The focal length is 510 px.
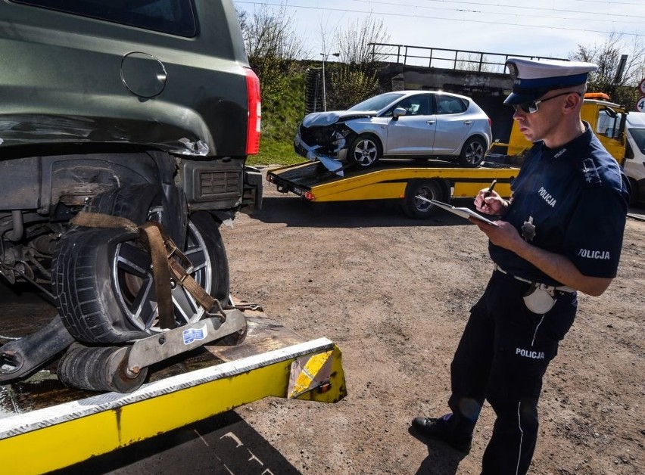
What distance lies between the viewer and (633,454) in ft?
10.3

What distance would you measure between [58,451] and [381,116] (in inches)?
317

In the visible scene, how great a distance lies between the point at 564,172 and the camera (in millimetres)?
2270

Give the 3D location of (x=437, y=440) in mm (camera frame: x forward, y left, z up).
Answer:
(3146, -717, -1262)

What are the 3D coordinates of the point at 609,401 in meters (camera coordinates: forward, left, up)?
(3.73, -2.12, -1.21)

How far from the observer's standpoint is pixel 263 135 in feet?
59.1

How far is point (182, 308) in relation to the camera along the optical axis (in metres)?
2.32

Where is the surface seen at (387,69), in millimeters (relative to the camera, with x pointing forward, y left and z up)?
(23453, -2996, 7761)

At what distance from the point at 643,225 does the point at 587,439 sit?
336 inches

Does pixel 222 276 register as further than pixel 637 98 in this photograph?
No

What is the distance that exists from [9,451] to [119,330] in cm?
59

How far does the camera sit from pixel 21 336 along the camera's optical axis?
2604 mm

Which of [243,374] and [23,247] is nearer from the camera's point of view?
[243,374]

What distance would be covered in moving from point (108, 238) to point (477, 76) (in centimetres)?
2555

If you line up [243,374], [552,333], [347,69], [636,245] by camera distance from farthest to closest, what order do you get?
[347,69]
[636,245]
[552,333]
[243,374]

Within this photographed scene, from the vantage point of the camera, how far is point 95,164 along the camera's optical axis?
2.38m

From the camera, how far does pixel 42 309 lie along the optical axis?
305 cm

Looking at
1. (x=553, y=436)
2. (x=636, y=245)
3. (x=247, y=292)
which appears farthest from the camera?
(x=636, y=245)

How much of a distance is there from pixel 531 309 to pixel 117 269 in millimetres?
1862

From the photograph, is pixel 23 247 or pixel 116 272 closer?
pixel 116 272

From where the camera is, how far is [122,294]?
214cm

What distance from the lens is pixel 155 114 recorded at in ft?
7.00

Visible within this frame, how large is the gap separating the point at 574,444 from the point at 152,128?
3109 millimetres
